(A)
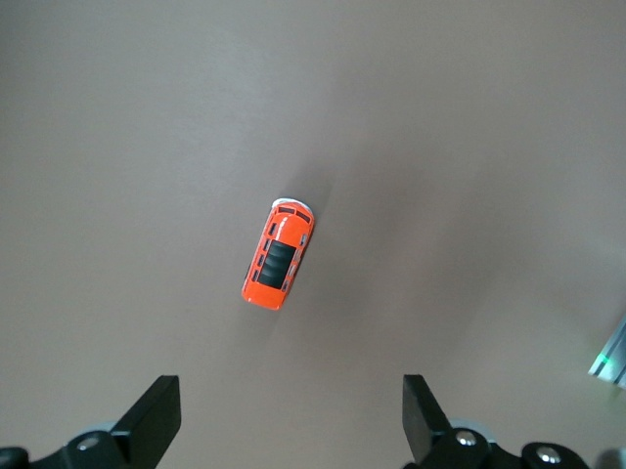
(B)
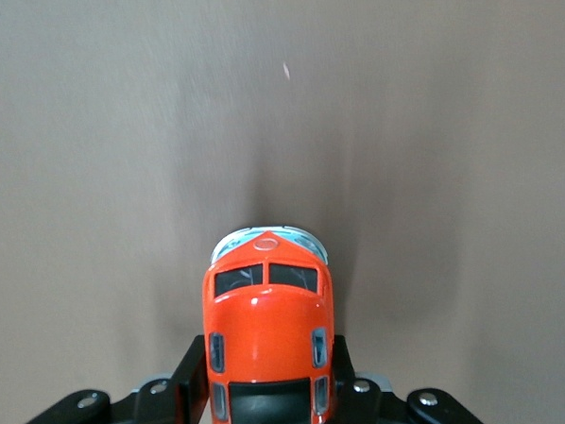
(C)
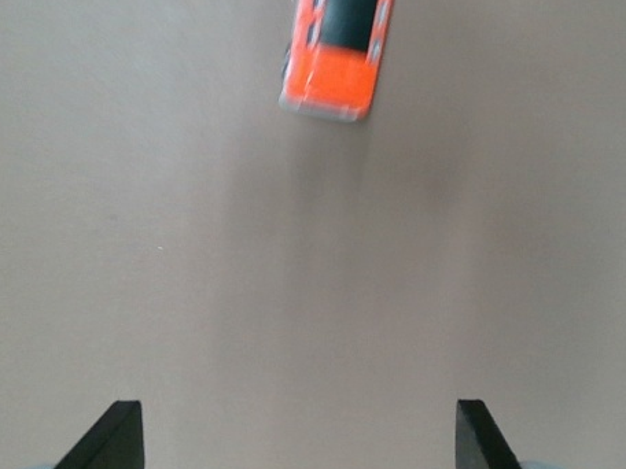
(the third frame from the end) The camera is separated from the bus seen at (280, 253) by 40cm.
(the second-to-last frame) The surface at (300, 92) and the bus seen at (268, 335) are 10cm apart.
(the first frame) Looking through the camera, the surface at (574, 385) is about 54cm away.
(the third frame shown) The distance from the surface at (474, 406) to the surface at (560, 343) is 28cm.
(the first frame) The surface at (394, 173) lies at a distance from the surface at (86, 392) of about 47cm.
